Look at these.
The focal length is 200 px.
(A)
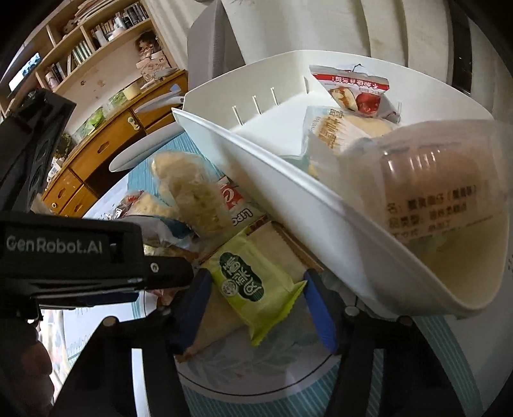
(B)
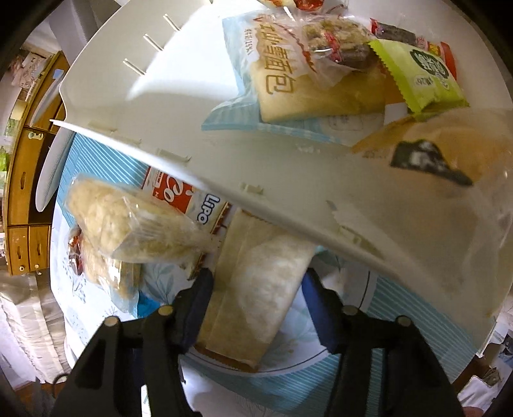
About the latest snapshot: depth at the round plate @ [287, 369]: 0.136 m.
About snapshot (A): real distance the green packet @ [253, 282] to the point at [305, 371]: 0.073 m.
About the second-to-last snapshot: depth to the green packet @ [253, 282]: 0.114 m.
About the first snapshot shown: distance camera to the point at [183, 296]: 0.089 m.
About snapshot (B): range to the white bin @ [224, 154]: 0.132 m.
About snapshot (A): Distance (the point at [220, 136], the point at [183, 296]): 0.095 m.
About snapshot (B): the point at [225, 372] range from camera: 0.147 m.
